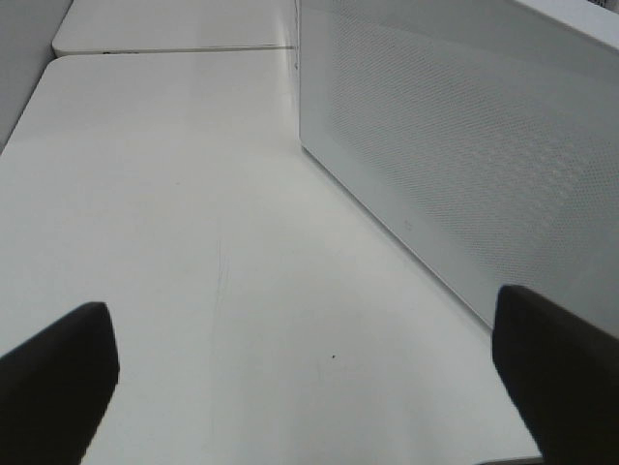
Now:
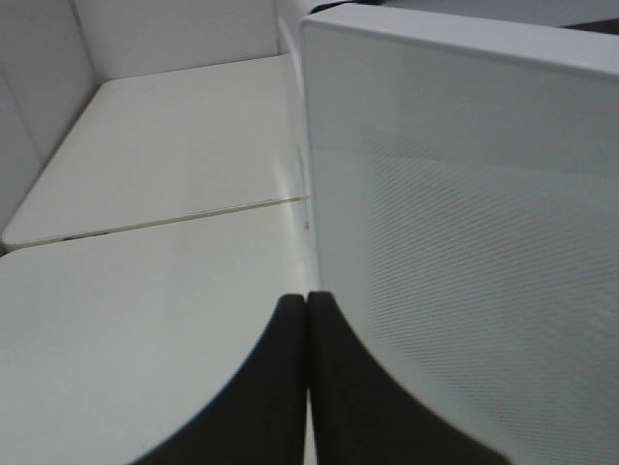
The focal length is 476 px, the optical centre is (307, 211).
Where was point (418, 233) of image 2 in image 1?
[357, 57]
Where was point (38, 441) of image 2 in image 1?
[102, 177]
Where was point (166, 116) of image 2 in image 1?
out of view
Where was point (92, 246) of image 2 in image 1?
[126, 61]
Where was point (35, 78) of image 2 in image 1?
out of view
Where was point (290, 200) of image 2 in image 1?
[286, 47]
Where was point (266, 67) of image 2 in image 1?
out of view
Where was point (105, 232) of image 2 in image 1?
[136, 52]
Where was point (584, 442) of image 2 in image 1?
[421, 178]
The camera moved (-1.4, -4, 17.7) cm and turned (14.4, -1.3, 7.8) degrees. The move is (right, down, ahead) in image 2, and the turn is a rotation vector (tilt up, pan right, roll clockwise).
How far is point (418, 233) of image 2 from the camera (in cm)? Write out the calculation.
Match in image 1: (357, 57)
Lens distortion: small
Corrected for the turn = (357, 57) rotated by (-14.4, 1.3, -7.8) degrees = (353, 175)
Shift in x = 353 - 418 = -65 px
Pixels from centre = 353 - 307 = 46 px
Depth = (focal length * move right - pixels from centre * move ahead) / shift = (476 * (-1.4) - 46 * 17.7) / (-65) = (-666.4 - 814.2) / (-65) = -1480.6 / (-65) = 22.8 cm
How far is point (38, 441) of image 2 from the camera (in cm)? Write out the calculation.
Match in image 1: (102, 177)
Lens distortion: small
Corrected for the turn = (102, 177) rotated by (-14.4, 1.3, -7.8) degrees = (116, 325)
Shift in y = 325 - 441 = -116 px
Pixels from centre = 325 - 211 = 114 px
Depth = (focal length * move down - pixels from centre * move ahead) / shift = (476 * (-4) - 114 * 17.7) / (-116) = (-1904 - 2017.8) / (-116) = -3921.8 / (-116) = 33.8 cm
